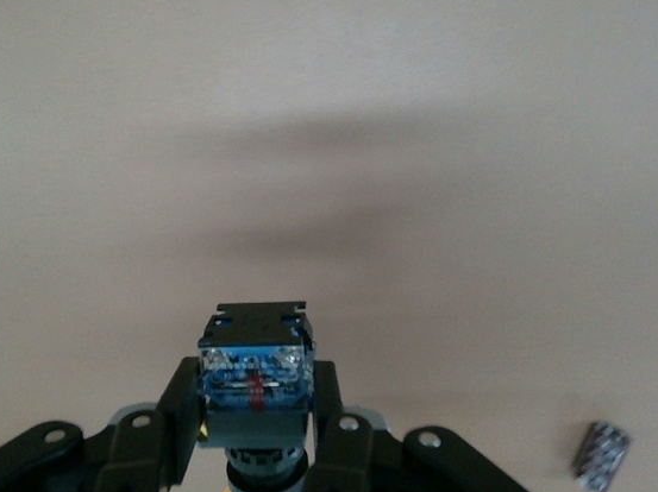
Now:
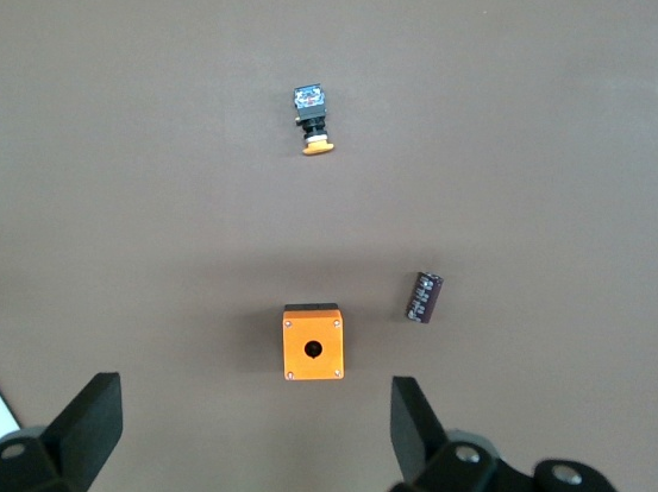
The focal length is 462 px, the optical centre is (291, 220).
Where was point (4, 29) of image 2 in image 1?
[14, 135]
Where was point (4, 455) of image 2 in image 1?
on the gripper
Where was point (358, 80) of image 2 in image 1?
[520, 180]
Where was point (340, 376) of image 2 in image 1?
out of view
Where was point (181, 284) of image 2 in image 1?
hidden
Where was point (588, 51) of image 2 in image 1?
out of view
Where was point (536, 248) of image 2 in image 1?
out of view
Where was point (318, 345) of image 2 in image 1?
out of view
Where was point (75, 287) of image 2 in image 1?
hidden
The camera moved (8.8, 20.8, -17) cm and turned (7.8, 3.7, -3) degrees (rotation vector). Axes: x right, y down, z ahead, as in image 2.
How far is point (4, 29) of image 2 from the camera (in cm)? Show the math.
In image 1: (14, 135)
Lens distortion: small
With the camera's turn undone = (14, 135) rotated by (-7.8, -3.7, 3) degrees = (-19, 181)
Shift in y = 181 − 29 = 152 px
Pixels from centre = 181 − 220 = -39 px
Depth = (focal length × move down − pixels from centre × move ahead) ÷ shift = (462 × 20.8 − (-39) × (-17)) ÷ 152 = (9609.6 − 663) ÷ 152 = 8946.6 ÷ 152 = 58.9 cm
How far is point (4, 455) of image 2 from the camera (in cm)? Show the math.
In image 1: it moves with the camera, so can't triangulate
Depth by eye ≈ 11.7 cm
